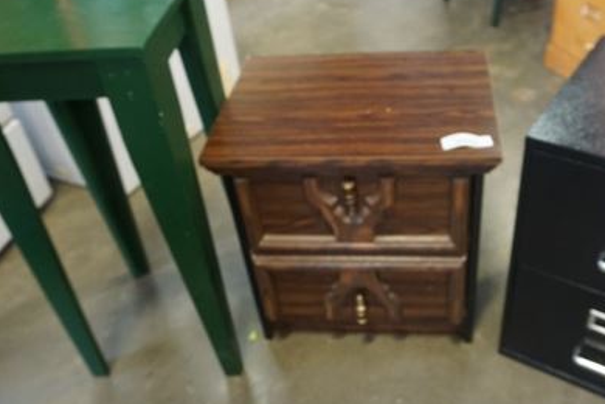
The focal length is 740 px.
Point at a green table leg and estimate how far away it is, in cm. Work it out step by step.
Position in the image: (171, 188)
Edges: (127, 61), (236, 372)
Size in the image = sqrt((236 - 127)^2 + (372 - 61)^2) = 330 px
Physical size ≈ 52.9 cm
Distance = focal length * physical size / size in the image = 740 * 52.9 / 330 = 118.6 cm
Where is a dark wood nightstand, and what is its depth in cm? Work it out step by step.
Position in the image: (359, 188)
Edges: (334, 58), (383, 328)
Size in the image = sqrt((383 - 334)^2 + (328 - 58)^2) = 274 px
Physical size ≈ 49.0 cm
Distance = focal length * physical size / size in the image = 740 * 49.0 / 274 = 132.3 cm
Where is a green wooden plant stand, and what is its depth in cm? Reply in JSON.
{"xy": [72, 75], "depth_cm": 112.2}
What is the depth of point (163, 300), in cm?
173.1
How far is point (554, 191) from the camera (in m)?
1.222
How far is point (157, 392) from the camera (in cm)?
152.4
